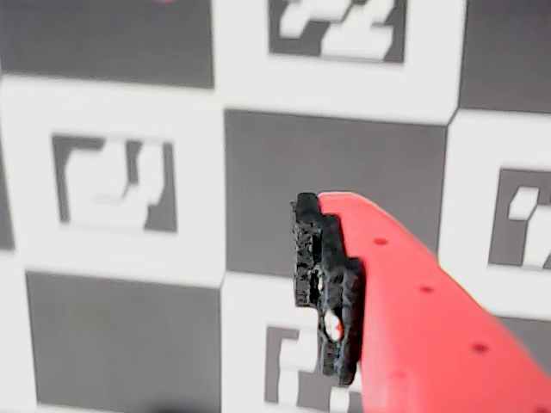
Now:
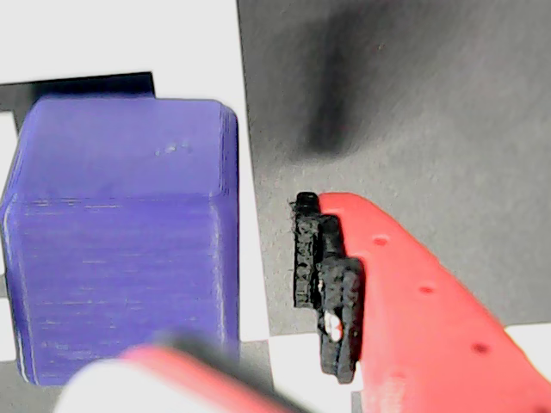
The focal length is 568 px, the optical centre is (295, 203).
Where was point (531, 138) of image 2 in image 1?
out of view
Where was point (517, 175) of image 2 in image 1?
out of view
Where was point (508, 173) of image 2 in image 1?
out of view
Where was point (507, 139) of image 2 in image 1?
out of view
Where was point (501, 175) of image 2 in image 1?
out of view
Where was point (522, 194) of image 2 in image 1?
out of view
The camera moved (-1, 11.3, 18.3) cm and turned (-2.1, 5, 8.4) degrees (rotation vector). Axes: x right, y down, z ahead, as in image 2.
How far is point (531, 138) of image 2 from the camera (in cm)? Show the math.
In image 1: out of view, so can't triangulate
Estimated depth: about 6.5 cm
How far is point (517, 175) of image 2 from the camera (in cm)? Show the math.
In image 1: out of view, so can't triangulate
Estimated depth: about 6.7 cm
